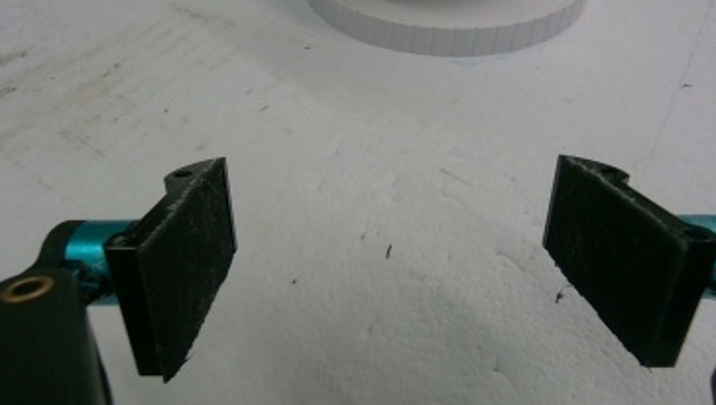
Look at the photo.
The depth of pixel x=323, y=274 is 14.0 centimeters.
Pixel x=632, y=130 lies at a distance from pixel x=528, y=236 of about 7.6 centimeters.
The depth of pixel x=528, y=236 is 14.7 centimeters.
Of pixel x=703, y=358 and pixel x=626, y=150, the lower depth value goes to pixel x=703, y=358.
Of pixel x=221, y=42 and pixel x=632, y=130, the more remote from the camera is pixel x=221, y=42.
